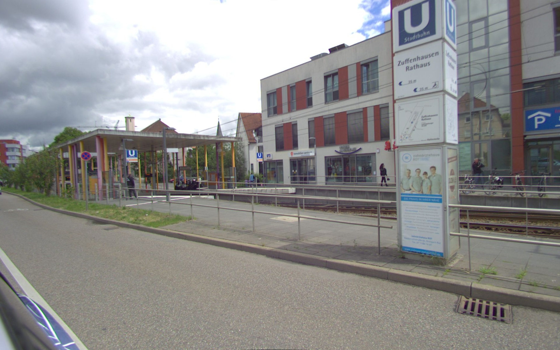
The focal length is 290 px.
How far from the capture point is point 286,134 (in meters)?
32.0

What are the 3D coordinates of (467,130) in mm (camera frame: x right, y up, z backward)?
(12834, 2825, -19473)

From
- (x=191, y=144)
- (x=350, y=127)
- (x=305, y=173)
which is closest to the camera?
(x=350, y=127)

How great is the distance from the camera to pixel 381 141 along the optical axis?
24233 millimetres

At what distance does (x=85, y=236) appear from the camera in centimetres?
859

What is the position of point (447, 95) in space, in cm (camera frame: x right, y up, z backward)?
(253, 112, -428)

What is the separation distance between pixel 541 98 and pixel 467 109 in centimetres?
372

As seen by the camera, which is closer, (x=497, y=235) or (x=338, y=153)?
(x=497, y=235)

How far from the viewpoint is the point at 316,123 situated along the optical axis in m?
28.9

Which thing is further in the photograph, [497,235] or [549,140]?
[549,140]

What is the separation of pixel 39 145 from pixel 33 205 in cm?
560

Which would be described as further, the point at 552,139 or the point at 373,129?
the point at 373,129

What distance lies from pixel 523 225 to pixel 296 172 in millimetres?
23129

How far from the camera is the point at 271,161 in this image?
33910mm

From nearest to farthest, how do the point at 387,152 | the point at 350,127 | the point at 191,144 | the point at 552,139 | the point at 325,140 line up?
1. the point at 552,139
2. the point at 387,152
3. the point at 350,127
4. the point at 325,140
5. the point at 191,144

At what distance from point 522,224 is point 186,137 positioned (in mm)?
24097

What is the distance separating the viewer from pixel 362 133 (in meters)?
25.5

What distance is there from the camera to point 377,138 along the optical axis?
24.4 metres

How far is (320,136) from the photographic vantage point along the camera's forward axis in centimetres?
2871

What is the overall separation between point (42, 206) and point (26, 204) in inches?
181

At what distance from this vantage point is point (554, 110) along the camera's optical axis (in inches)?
670

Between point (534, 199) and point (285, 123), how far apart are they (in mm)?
22757

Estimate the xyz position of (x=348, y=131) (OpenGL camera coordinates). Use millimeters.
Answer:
(6640, 3789, -26384)
